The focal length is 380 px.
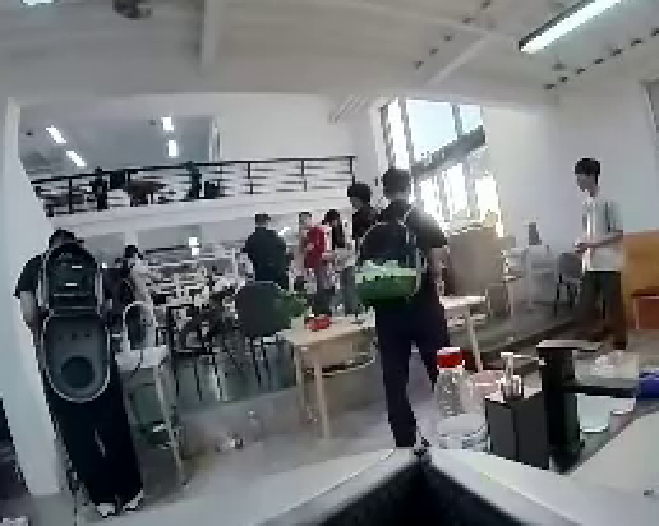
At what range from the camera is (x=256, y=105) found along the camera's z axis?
503.9 cm

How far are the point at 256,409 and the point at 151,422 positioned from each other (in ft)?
2.648

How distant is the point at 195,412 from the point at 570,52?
5.015 m

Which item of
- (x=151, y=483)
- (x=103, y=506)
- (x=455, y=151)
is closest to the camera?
(x=103, y=506)

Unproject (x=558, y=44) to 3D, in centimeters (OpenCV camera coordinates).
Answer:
(222.0, -227.2, 316.4)

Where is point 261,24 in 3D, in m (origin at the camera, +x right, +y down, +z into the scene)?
(-0.578, -1.815, 2.752)

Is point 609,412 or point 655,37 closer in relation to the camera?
point 609,412

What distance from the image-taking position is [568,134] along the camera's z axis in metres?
3.944

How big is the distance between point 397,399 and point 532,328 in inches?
96.06

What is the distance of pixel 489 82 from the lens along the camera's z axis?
378.7 centimetres

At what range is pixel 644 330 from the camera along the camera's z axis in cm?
309.6

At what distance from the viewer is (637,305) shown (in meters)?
3.226

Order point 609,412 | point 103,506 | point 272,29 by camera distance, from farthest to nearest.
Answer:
point 272,29 > point 103,506 > point 609,412

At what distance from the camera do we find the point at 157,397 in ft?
8.737

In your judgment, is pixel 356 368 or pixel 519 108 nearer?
pixel 356 368

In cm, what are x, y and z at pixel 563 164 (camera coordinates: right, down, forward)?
(281.6, -124.1, 409.1)

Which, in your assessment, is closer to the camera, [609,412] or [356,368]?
[609,412]

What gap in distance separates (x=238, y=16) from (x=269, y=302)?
2.220 meters

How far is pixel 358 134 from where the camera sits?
548.2cm

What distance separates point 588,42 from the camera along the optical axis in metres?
3.070

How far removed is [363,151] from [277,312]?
10.220ft

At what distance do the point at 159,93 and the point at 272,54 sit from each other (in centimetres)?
98.5

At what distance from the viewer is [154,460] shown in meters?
2.708
